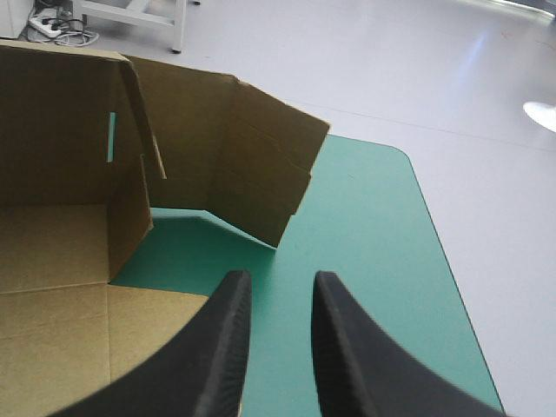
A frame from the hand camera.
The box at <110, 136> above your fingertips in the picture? yes
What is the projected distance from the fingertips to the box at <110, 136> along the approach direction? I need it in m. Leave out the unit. 0.292
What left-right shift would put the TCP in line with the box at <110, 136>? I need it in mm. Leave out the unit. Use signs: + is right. -158
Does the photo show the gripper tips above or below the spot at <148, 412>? above
